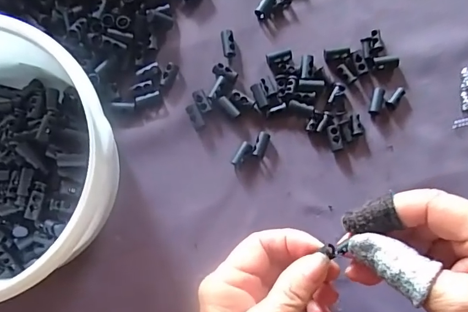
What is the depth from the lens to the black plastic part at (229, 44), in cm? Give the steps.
Edges: (225, 29), (230, 59)
Real span parallel to the image plane ≈ 2.2 cm
Span in pixels = √((230 − 225)² + (59 − 29)²) = 30 px
Focal length ≈ 410 px
Depth = focal length × real span / span in pixels = 410 × 2.2 / 30 = 30.1 cm
